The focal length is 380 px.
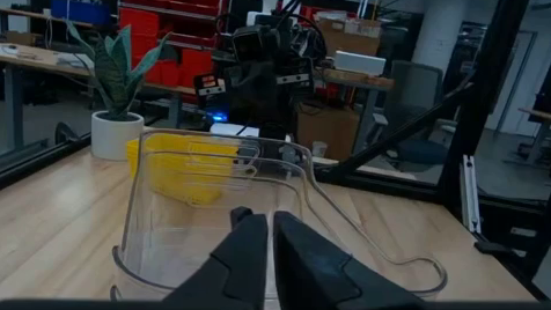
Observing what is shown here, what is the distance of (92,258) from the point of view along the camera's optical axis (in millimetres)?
382

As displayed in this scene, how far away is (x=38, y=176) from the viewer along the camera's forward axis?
0.532 m

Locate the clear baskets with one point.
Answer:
[214, 215]

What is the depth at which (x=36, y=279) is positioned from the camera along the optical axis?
13.14 inches

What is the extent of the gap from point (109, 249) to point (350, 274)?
1.311 feet

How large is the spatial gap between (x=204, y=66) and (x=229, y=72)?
1.560 metres

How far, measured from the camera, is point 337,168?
77.9 cm

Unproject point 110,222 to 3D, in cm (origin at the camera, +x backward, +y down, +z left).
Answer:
(-45.6, 8.6, 21.0)

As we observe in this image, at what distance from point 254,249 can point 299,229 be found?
0.055 feet

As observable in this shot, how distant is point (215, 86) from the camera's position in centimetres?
55.2

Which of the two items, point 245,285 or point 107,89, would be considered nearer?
point 245,285

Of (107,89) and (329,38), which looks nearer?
(107,89)

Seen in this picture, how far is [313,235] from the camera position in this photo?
0.088m

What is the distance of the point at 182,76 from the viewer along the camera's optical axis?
6.524 feet

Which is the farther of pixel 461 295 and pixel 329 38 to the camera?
pixel 329 38

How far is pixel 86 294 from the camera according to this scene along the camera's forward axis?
1.088ft

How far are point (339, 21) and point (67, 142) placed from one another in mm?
2168

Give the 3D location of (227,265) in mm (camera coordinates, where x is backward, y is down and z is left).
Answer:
(-71, 21, 9)
